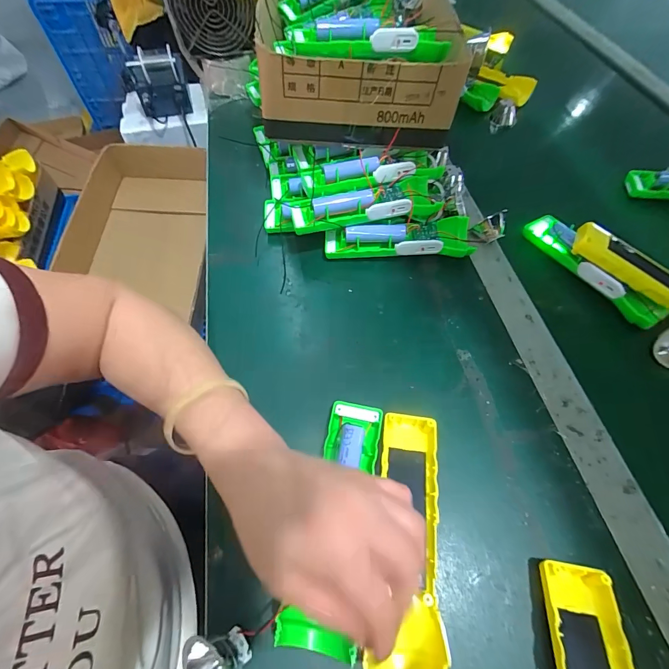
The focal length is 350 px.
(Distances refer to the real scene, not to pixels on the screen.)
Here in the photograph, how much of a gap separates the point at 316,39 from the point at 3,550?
1.510 ft

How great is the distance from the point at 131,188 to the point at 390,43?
0.618 m

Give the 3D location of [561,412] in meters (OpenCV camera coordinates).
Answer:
(0.203, 0.069, 0.314)

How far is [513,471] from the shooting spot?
28.8 cm

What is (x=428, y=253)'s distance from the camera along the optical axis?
0.392 meters

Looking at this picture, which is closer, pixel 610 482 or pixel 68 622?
pixel 68 622

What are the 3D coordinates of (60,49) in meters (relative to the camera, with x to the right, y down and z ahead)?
(-1.246, -1.294, 1.591)

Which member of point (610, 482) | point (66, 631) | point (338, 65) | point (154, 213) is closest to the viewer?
point (66, 631)

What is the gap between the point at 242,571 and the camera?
25.7 cm

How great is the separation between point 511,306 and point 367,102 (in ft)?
0.860

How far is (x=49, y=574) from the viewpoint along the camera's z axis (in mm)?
154

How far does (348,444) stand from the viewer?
27.0 cm

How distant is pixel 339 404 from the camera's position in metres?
0.303

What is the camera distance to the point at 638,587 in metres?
0.249

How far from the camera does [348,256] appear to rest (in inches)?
15.75

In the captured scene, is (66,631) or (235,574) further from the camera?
(235,574)

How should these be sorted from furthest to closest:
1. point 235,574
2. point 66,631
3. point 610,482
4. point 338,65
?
point 338,65 > point 610,482 > point 235,574 > point 66,631

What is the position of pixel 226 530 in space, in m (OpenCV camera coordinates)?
(-0.084, 0.152, 0.272)

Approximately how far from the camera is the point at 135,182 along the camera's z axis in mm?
749

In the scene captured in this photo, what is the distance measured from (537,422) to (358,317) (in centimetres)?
19.1

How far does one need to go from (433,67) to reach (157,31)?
137.2 cm

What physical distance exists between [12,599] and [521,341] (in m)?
0.391

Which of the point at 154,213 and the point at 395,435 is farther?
the point at 154,213
